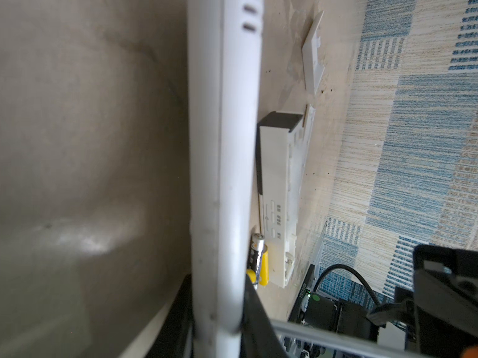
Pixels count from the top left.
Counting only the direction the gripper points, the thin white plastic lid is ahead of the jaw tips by 0.141 meters.
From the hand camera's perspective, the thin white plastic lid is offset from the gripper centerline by 0.086 meters up.
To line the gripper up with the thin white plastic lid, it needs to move 0.089 meters right.
